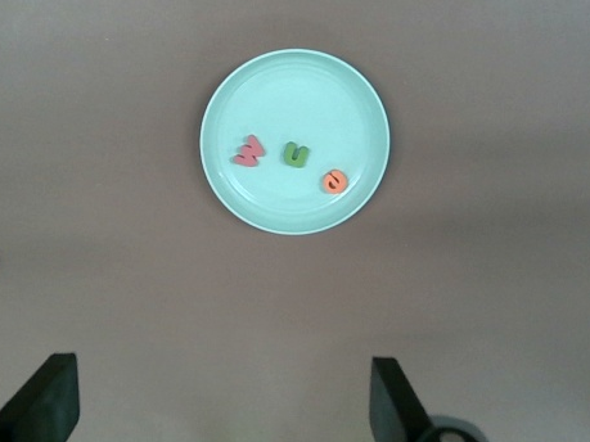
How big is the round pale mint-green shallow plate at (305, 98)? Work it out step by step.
Physical size ~ 19.7 cm
Edge pixels: (201, 141), (388, 141)
Size in the image = 388 - 201 = 187 px
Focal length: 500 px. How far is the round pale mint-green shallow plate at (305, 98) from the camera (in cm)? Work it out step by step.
Distance = focal length * physical size / size in the image = 500 * 19.7 / 187 = 52.7 cm
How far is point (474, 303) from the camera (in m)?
0.591
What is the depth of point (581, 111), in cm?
52.4
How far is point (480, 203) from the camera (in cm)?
55.6
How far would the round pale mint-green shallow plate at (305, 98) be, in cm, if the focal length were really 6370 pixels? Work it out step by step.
Distance = focal length * physical size / size in the image = 6370 * 19.7 / 187 = 671.1 cm
